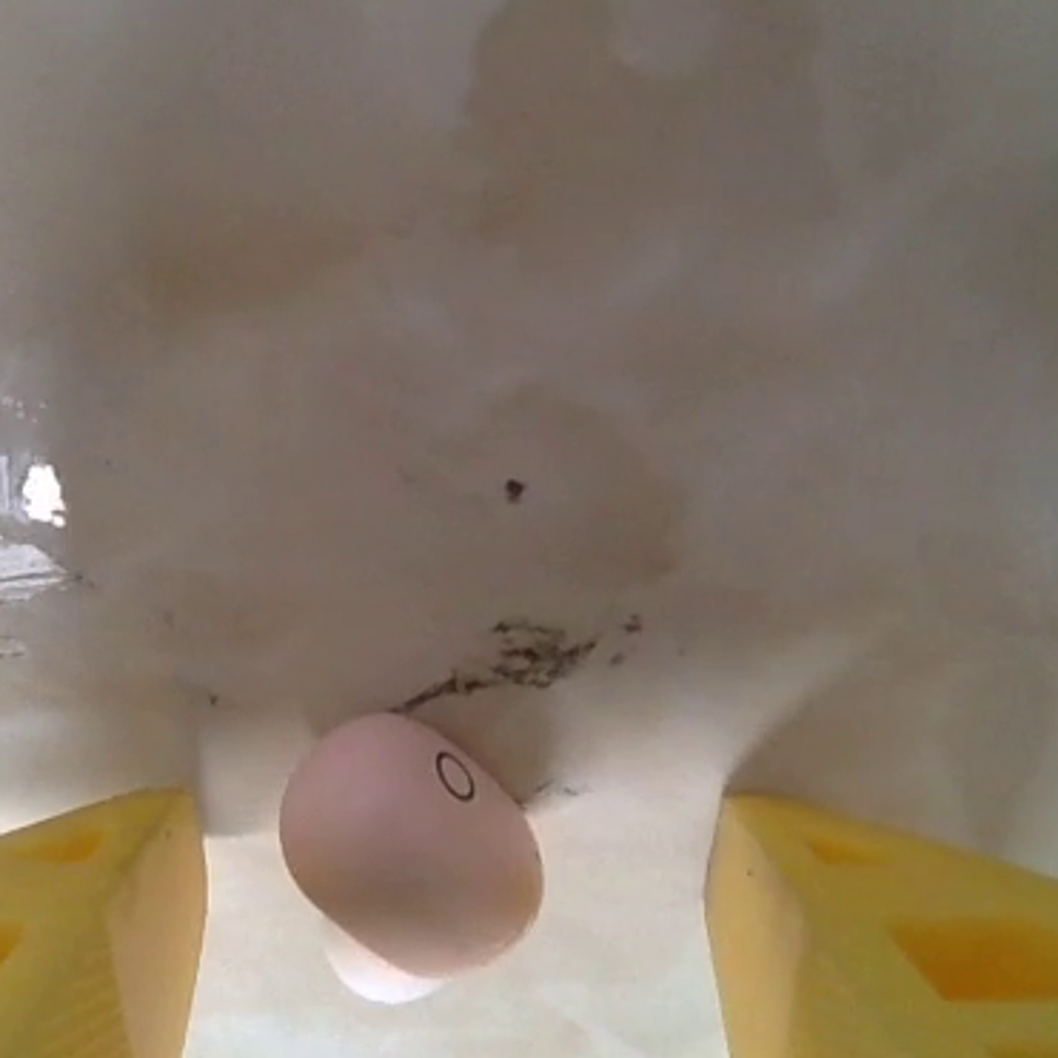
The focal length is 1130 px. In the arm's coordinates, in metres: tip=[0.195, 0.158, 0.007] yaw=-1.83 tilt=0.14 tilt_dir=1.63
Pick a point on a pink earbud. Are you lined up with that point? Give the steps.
Pink earbud: pixel (406, 851)
Where the gripper would land: (455, 843)
Error right in the picture ≈ -0.002 m
Error up in the picture ≈ 0.010 m
Picture right, in the arm's axes = (cos(yaw), sin(yaw)) = (cos(-1.83), sin(-1.83)) = (-0.256, -0.967)
Picture up, in the arm's axes = (-sin(yaw), cos(yaw)) = (0.967, -0.256)
Move = error right × picture right + error up × picture up = -0.002 × (-0.256, -0.967) + 0.010 × (0.967, -0.256) = (0.010, -0.001) m
New position = tip + move = (0.195, 0.158) + (0.010, -0.001) = (0.205, 0.157) m
Distance to move = √(0.010² + (-0.001)²) = 0.010 m
Lined up (within 0.02 m)? 0.010 < 0.02, so yes
